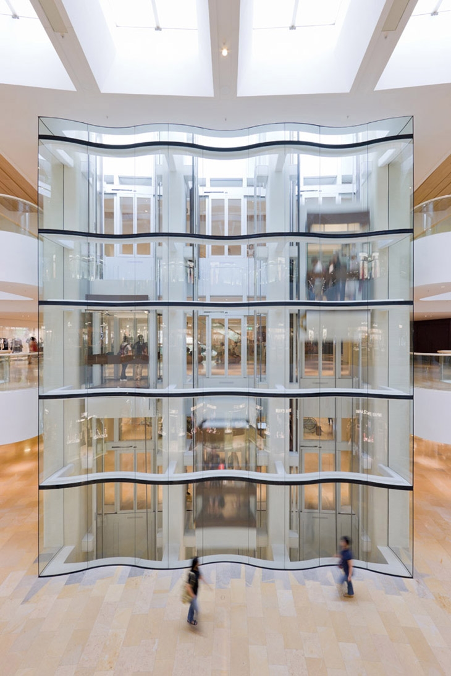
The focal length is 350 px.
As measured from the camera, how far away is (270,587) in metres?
7.02

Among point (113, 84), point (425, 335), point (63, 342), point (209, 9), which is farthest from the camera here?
point (425, 335)

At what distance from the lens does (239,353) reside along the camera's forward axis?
8.76m

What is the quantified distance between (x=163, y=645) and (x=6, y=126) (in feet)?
34.6

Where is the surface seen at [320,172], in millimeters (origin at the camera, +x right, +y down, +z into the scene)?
(2253, -3901, 8297)

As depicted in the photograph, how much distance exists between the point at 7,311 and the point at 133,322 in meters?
7.88

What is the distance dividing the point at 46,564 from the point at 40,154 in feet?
29.1

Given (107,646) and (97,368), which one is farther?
(97,368)

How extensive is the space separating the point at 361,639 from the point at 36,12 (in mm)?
10892

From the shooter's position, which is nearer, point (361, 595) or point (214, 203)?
point (361, 595)

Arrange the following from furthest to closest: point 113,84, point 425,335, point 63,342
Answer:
point 425,335, point 63,342, point 113,84

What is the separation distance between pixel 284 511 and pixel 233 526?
1.26 meters

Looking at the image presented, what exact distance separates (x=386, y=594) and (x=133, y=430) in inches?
244

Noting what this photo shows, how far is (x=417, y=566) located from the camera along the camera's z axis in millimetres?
7562

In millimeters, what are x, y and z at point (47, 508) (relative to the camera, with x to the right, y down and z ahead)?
(-4027, 3873, 7969)

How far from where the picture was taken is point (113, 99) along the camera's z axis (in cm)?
698

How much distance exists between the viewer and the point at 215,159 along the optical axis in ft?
27.7

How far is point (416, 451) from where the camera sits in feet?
47.1

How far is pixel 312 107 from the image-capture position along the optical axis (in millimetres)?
7309

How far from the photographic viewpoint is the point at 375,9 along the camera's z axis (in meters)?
5.34

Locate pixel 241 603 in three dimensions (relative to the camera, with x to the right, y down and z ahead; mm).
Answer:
(306, 4955, 6562)

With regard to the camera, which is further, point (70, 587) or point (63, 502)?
point (63, 502)

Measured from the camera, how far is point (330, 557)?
806 cm
